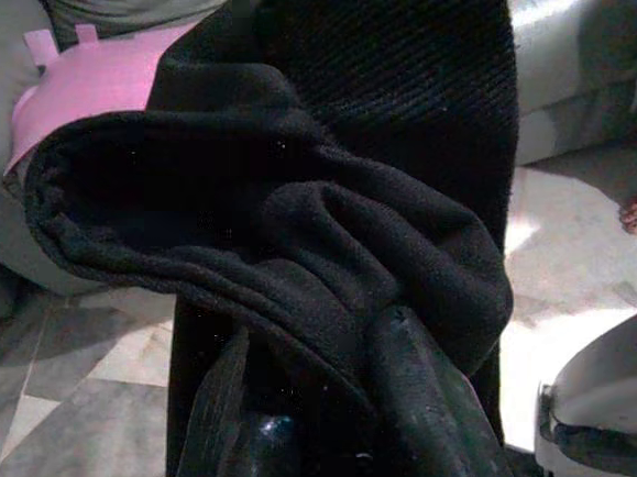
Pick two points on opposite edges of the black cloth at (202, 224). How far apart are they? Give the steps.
Real size ≈ 9.2 cm
Edge pixels: (29, 224), (504, 224)
Apparent size = 504 - 29 = 475 px
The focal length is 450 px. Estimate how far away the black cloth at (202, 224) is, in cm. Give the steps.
Distance from the camera = focal length * real size / apparent size = 450 * 9.2 / 475 = 8.7 cm
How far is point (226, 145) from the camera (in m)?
0.077
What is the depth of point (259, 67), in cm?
8.6
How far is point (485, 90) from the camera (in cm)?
8.2
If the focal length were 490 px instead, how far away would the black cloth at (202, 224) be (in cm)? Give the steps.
Distance from the camera = focal length * real size / apparent size = 490 * 9.2 / 475 = 9.5 cm
